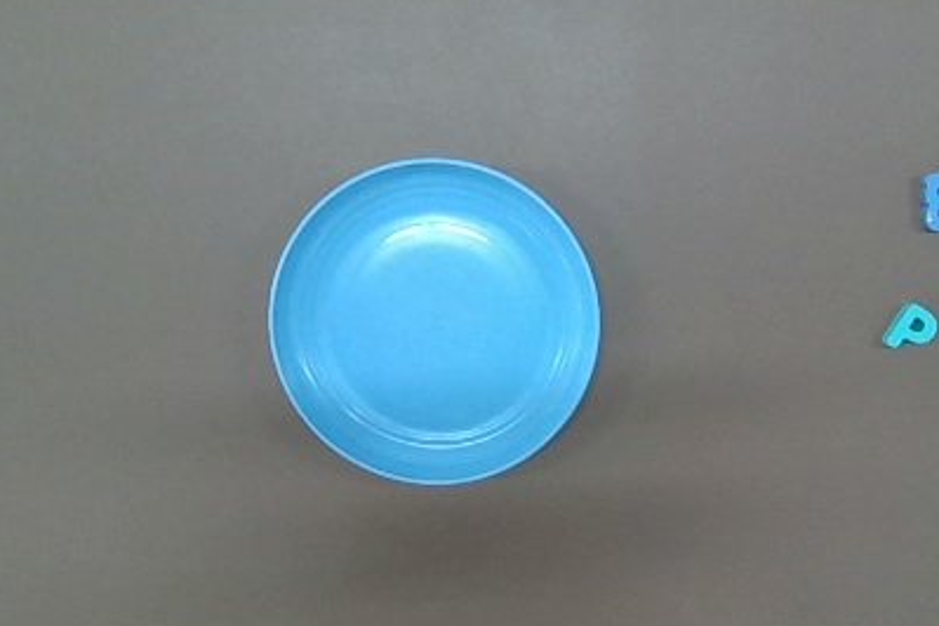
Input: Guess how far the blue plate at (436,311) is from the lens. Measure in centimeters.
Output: Estimated at 56.6 centimeters.
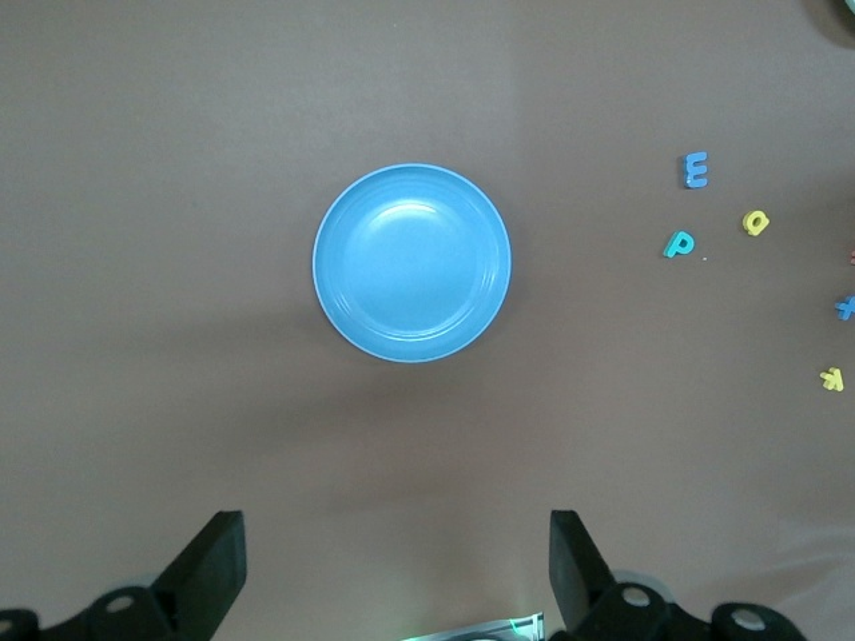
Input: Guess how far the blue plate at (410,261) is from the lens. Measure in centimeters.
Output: Estimated at 53.1 centimeters.
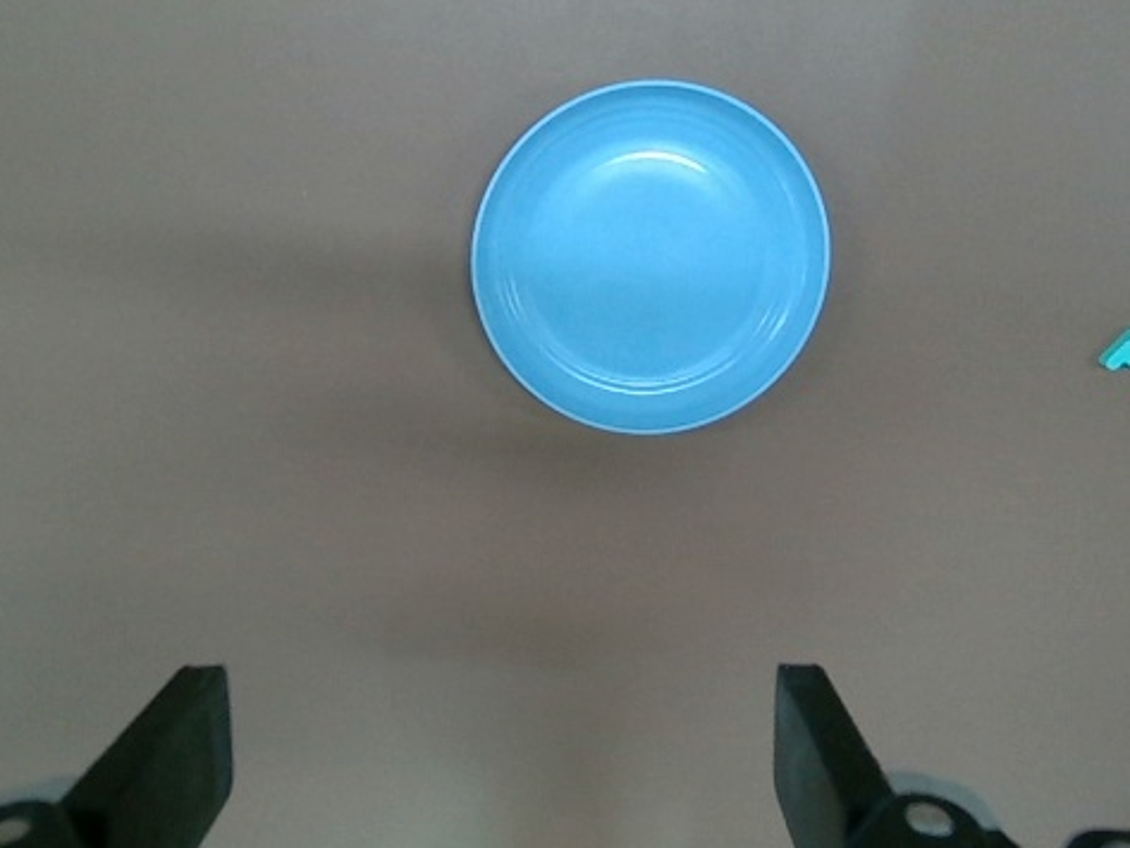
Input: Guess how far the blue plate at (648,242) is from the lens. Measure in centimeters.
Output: Estimated at 52.6 centimeters.
